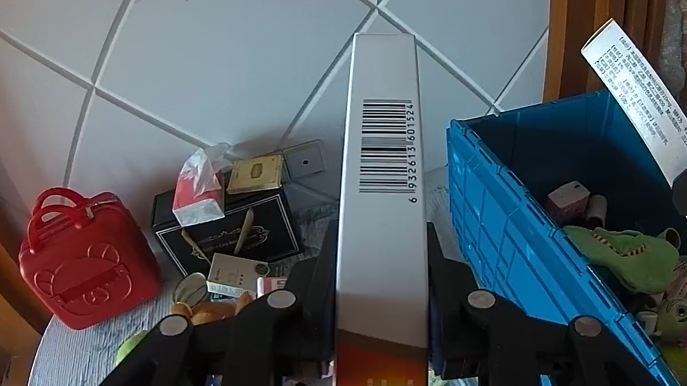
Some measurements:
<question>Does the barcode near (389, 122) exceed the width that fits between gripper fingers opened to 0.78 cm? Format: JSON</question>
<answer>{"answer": true}</answer>
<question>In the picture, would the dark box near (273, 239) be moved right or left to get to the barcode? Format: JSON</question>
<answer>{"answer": "right"}</answer>
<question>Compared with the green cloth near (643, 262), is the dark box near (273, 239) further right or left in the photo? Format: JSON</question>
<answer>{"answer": "left"}</answer>
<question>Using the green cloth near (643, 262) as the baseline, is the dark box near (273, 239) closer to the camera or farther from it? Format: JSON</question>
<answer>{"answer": "farther"}</answer>
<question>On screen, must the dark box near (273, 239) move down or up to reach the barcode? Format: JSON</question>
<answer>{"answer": "up"}</answer>
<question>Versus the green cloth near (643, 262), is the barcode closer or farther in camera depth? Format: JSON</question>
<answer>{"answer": "closer"}</answer>
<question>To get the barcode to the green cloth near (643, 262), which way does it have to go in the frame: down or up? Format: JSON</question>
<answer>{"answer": "down"}</answer>
